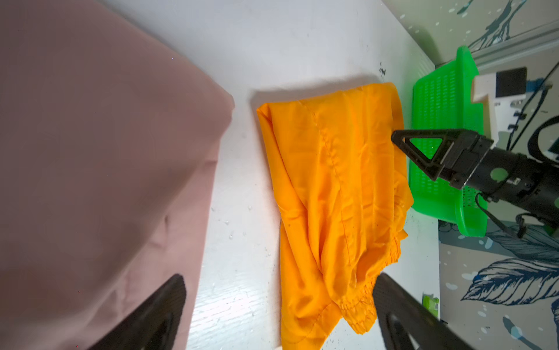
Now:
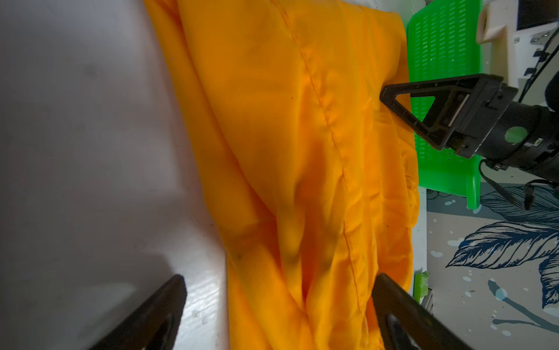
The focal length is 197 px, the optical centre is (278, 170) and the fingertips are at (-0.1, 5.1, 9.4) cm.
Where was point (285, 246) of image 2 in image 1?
[311, 224]
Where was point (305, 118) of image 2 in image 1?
[322, 162]
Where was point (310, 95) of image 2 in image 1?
[325, 151]
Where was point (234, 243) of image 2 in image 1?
[287, 219]
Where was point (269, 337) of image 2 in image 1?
[301, 272]
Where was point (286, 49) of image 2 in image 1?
[314, 132]
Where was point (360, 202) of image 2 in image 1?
[352, 205]
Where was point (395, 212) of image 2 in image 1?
[383, 217]
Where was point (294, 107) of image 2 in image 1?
[317, 157]
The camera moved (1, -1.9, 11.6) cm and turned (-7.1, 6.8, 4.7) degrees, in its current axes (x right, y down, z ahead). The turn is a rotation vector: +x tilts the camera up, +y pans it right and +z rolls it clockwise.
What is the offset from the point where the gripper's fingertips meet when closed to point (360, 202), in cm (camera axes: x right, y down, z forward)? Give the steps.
Same point in image 1: (352, 205)
Lens distortion: small
Without the rotation = (352, 205) rotated by (7.1, -6.8, -4.7) degrees = (327, 175)
Shift in x = 327 - 360 = -33 px
Pixels from centre = 327 - 278 = 49 px
Depth = (focal length · move right - pixels from centre · move ahead) / shift = (197 · 1 - 49 · 11.6) / (-33) = (197 - 568.4) / (-33) = -371.4 / (-33) = 11.3 cm
Right of the camera = (x - centre x) · depth / focal length = (360 - 278) · 11.3 / 197 = 4.7 cm
Down from the camera = (y - centre y) · depth / focal length = (202 - 170) · 11.3 / 197 = 1.8 cm
From the fingertips = (right, down, depth) - fingertips = (4.7, 1.8, 11.3) - (-0.1, 5.1, 9.4) = (4.8, -3.3, 1.9) cm
Between the fingers? no
